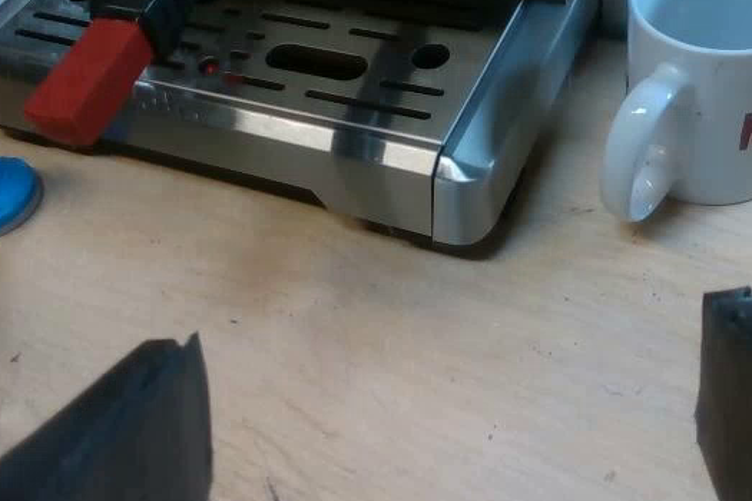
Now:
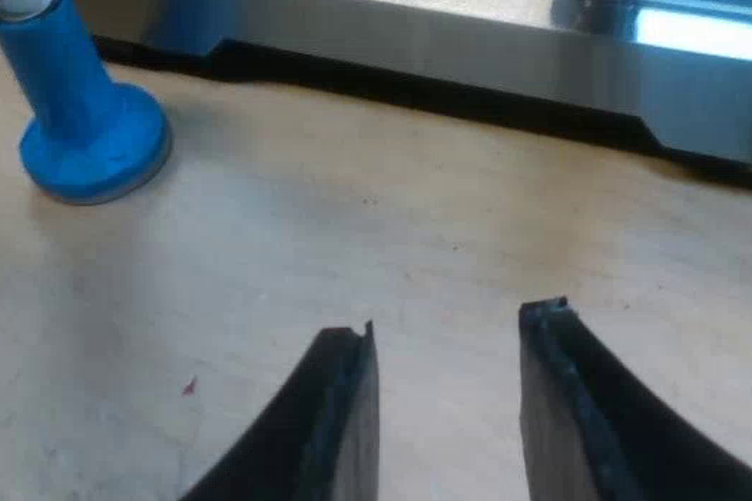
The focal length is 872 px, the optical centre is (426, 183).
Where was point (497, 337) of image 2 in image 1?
[206, 332]
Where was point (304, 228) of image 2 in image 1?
[109, 259]
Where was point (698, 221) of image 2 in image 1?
[356, 258]
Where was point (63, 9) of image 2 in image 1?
out of view
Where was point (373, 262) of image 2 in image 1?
[145, 283]
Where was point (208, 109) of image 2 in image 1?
[70, 175]
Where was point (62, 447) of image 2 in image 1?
out of view
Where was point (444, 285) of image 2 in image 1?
[185, 299]
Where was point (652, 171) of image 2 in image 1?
[340, 223]
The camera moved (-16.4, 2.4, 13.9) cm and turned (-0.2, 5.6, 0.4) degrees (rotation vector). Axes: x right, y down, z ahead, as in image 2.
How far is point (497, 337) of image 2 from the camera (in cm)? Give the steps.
Match in image 1: (206, 332)
Lens distortion: small
With the camera's turn undone = (206, 332) rotated by (0.2, -5.6, -0.4) degrees = (114, 335)
Disparity in x = 114 - 497 = -383 px
Pixels from centre = 114 - 426 = -312 px
Depth = (focal length · move right - pixels from centre · move ahead) / disparity = (872 · (-16.4) - (-312) · 13.9) / (-383) = (-14300.8 - (-4336.8)) / (-383) = -9964 / (-383) = 26.0 cm
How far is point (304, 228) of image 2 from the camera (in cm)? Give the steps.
Match in image 1: (109, 259)
Lens distortion: small
With the camera's turn undone = (109, 259) rotated by (0.2, -5.6, -0.4) degrees = (9, 262)
Disparity in x = 9 - 304 = -295 px
Pixels from centre = 9 - 426 = -417 px
Depth = (focal length · move right - pixels from centre · move ahead) / disparity = (872 · (-16.4) - (-417) · 13.9) / (-295) = (-14300.8 - (-5796.3)) / (-295) = -8504.5 / (-295) = 28.8 cm
